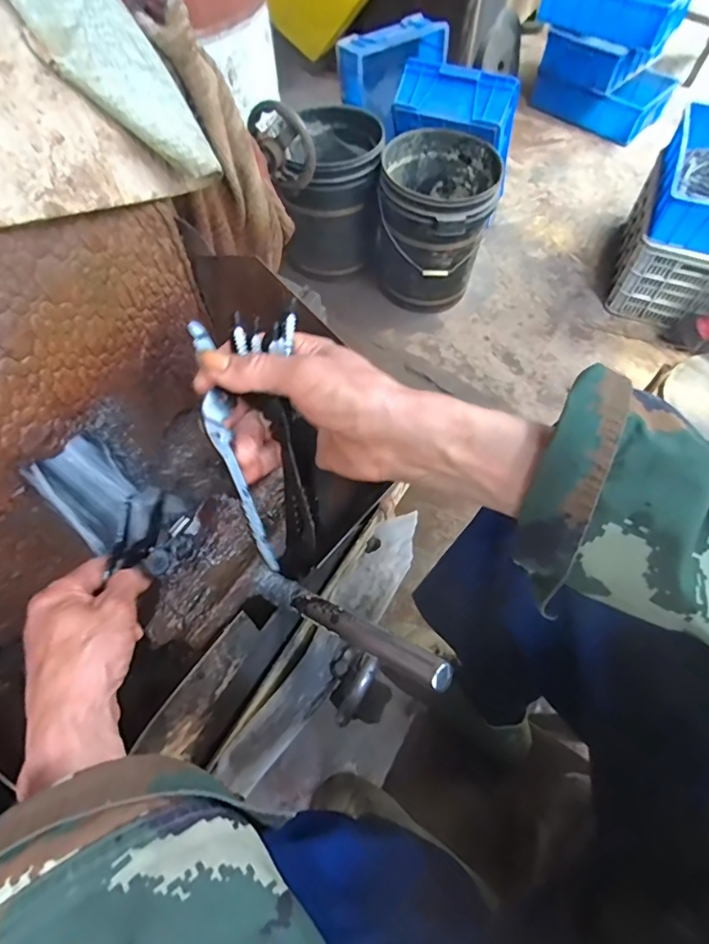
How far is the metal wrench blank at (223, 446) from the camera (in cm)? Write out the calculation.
Opposite edges: (197, 321), (270, 571)
True size ≈ 15.1 cm
Apparent size = √((270 − 197)² + (571 − 321)²) = 260 px
Focal length ≈ 500 px
Distance = focal length × true size ÷ apparent size = 500 × 15.1 ÷ 260 = 29.0 cm
